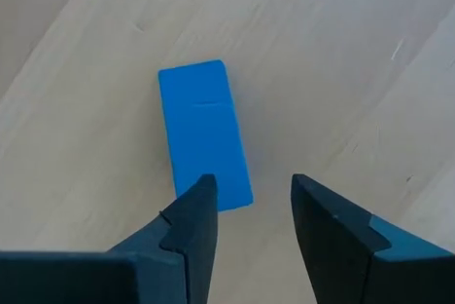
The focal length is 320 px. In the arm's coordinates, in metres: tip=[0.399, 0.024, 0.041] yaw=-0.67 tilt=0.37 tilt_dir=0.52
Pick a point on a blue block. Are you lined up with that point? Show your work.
Blue block: at (203, 133)
Spot straight below the gripper: (239, 182)
Error right in the image ~ -0.015 m
Error up in the image ~ 0.020 m
Image right, in the arm's axes = (cos(yaw), sin(yaw)) = (cos(-0.67), sin(-0.67)) = (0.784, -0.621)
Image up, in the arm's axes = (-sin(yaw), cos(yaw)) = (0.621, 0.784)
Move = error right * image right + error up * image up = -0.015 * (0.784, -0.621) + 0.020 * (0.621, 0.784) = (0.001, 0.025) m
New position = tip + move = (0.399, 0.024) + (0.001, 0.025) = (0.400, 0.049) m
Distance to move = sqrt(0.001**2 + 0.025**2) = 0.025 m
Lined up (within 0.02 m)? 0.025 >= 0.02, so no
